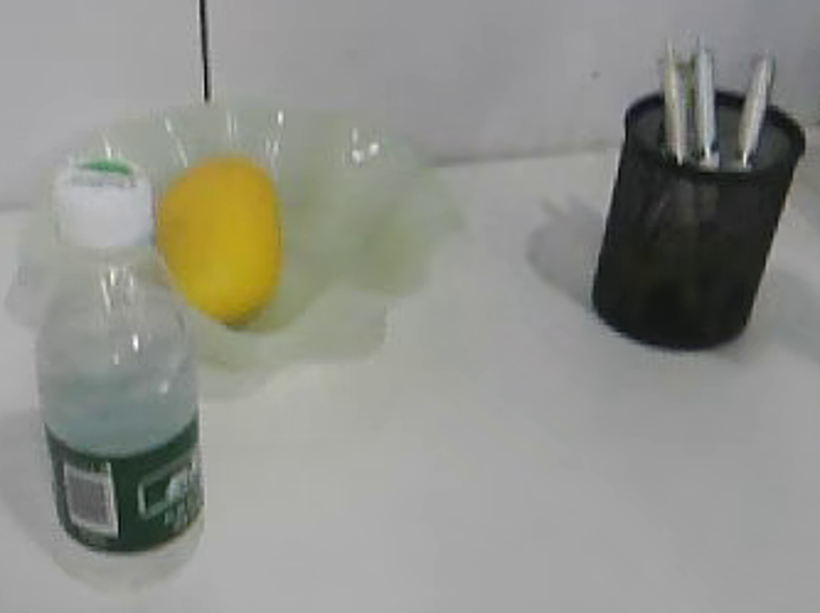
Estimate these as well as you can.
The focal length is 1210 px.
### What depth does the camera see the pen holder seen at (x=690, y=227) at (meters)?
0.561 m

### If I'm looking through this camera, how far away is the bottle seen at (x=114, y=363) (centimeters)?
42.4 cm

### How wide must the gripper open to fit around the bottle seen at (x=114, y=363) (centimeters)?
5.6 cm

